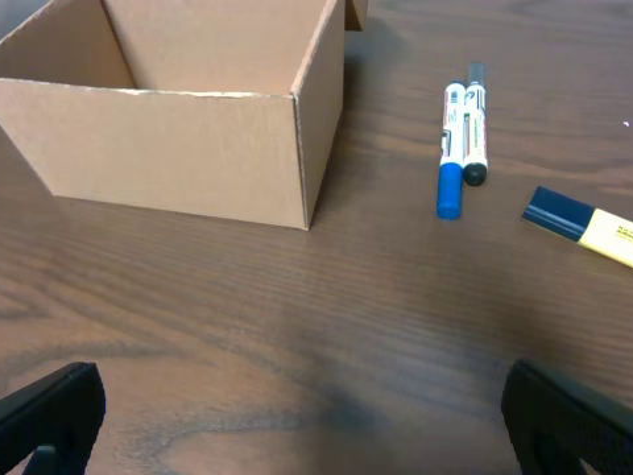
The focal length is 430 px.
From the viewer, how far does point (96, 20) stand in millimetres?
322

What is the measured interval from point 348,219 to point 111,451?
0.181 metres

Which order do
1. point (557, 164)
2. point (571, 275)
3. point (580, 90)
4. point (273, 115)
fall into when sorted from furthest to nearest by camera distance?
1. point (580, 90)
2. point (557, 164)
3. point (571, 275)
4. point (273, 115)

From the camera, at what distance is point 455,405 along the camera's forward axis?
0.204m

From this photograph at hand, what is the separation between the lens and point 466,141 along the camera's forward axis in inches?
11.68

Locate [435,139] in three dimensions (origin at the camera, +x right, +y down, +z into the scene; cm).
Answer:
(8.9, -7.4, 32.4)

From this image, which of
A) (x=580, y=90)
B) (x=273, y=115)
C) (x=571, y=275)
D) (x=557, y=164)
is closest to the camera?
(x=273, y=115)

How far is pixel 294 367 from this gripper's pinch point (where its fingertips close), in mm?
127

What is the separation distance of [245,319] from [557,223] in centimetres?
18.8

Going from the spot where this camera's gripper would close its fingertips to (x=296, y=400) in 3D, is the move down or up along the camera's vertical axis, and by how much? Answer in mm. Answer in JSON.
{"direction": "down", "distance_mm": 45}

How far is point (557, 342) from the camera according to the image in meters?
0.221

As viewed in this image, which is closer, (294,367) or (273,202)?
(294,367)

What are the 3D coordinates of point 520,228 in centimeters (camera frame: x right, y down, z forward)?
(12.5, -0.5, 26.8)

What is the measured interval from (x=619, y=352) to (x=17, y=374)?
30.9cm

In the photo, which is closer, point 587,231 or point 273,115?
point 273,115

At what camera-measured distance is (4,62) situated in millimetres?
249

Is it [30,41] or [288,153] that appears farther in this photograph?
[30,41]

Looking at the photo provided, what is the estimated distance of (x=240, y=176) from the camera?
250 millimetres

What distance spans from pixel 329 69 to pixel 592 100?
223mm

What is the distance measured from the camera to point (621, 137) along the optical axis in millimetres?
316

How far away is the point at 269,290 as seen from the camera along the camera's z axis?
24.6cm

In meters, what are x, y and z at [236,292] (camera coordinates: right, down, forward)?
(-0.047, 0.032, 0.246)

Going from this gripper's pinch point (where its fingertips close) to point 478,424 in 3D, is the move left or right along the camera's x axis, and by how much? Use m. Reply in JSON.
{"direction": "right", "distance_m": 0.078}

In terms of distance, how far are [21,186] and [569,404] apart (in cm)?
36.0

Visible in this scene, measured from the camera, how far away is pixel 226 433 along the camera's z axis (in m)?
0.198

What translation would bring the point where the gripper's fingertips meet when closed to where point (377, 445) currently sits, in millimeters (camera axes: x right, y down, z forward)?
(32, 59, 99)
